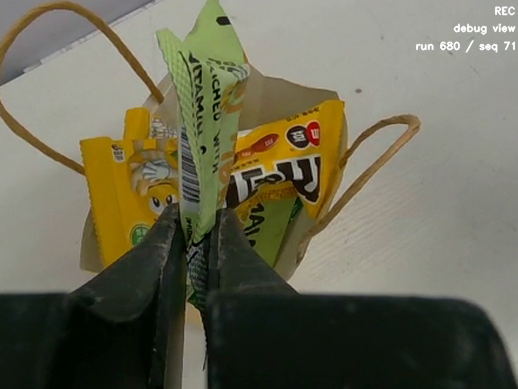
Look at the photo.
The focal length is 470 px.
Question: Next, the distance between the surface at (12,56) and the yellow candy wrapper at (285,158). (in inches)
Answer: 15.4

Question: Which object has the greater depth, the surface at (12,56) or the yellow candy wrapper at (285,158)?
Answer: surface at (12,56)

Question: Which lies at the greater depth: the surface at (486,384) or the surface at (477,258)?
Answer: surface at (477,258)

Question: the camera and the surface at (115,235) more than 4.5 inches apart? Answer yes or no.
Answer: yes

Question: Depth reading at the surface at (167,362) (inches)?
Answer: 3.2

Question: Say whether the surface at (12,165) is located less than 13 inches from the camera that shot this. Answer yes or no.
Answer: no

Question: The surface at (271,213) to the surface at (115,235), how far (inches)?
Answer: 3.1

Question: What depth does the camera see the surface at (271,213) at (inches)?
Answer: 9.3

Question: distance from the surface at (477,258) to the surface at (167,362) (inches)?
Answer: 16.6

